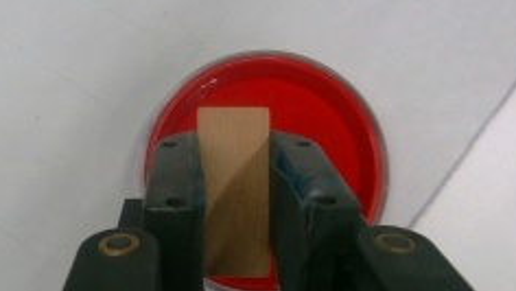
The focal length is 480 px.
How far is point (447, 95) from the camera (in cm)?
16.0
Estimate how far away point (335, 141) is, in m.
0.15
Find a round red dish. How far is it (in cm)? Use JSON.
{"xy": [274, 79], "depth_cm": 15.4}
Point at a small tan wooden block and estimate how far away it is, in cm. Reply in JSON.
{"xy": [232, 125], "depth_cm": 10.0}
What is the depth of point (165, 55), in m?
0.17
